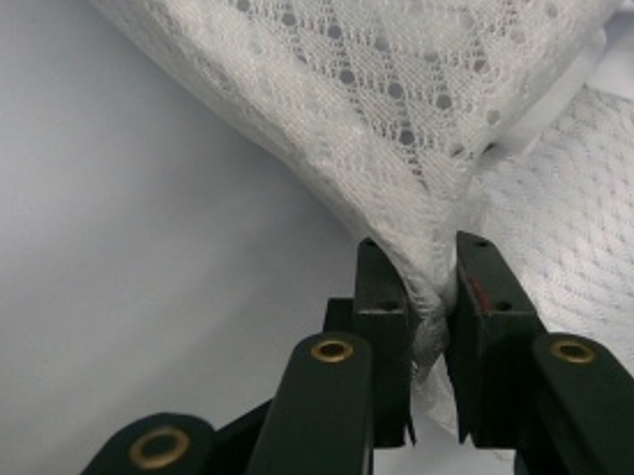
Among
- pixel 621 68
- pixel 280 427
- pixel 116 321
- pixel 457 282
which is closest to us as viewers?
pixel 280 427

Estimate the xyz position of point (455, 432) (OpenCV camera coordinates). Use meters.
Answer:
(0.036, 0.051, 0.126)

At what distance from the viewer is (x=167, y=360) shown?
0.13 metres

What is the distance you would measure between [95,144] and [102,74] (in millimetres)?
23

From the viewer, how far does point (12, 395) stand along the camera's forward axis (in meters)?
0.12

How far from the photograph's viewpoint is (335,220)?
14.7 cm

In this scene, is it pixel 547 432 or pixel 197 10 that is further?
pixel 197 10

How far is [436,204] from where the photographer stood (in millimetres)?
88

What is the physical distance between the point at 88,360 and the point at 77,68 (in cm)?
8.4

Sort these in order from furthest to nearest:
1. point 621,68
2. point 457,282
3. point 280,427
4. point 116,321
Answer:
point 621,68 → point 116,321 → point 457,282 → point 280,427

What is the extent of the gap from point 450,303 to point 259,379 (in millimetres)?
63

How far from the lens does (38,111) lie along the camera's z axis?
0.15m

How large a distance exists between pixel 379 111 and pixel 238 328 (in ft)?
0.23

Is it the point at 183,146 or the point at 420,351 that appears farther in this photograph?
the point at 183,146

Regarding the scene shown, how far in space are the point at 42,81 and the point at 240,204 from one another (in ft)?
0.21

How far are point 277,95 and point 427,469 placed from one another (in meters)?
0.10

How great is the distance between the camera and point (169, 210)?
0.467ft

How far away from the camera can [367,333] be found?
76 mm

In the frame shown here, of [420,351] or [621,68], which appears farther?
[621,68]

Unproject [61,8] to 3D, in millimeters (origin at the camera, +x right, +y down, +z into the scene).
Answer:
(-75, -68, 159)

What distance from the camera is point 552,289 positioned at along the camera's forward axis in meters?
0.14

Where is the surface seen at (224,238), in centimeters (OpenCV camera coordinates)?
(-2.5, 0.0, 14.1)

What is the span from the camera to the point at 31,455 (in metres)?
0.12
